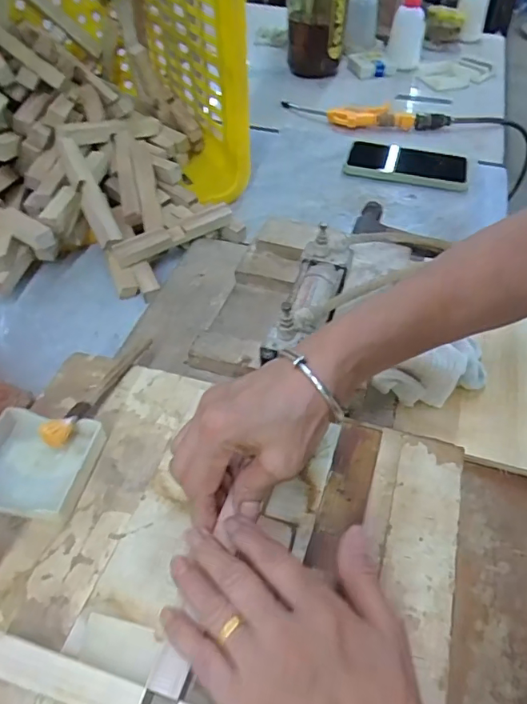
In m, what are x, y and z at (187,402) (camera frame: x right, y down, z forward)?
(-0.059, 0.040, 0.402)

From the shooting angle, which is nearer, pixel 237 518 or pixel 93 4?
pixel 237 518

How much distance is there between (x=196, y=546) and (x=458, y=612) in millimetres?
173

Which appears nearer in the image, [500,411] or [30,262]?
[500,411]

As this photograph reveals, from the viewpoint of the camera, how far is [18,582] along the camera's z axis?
316 millimetres

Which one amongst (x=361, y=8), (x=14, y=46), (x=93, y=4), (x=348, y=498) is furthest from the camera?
(x=361, y=8)

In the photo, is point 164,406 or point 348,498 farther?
point 164,406

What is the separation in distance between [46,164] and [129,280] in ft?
0.583

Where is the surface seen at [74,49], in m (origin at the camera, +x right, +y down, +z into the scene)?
(-0.256, -0.412, 0.707)

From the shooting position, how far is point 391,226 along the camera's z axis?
0.598 meters

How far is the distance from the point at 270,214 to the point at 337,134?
24.0 cm

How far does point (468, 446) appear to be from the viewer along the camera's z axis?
0.385 m

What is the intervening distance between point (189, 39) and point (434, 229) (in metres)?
0.377

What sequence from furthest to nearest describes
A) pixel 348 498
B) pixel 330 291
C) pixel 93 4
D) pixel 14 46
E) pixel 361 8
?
pixel 361 8 → pixel 93 4 → pixel 14 46 → pixel 330 291 → pixel 348 498

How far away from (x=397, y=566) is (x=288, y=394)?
138mm

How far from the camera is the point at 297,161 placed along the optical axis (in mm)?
730

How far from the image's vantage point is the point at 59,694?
10.16 inches

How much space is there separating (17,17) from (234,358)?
58.0 centimetres

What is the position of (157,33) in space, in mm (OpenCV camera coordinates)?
(-142, -431, 698)

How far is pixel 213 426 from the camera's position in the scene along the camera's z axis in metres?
0.280

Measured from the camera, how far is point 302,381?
283mm

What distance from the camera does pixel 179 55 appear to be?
672mm

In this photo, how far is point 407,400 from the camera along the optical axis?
0.404 meters
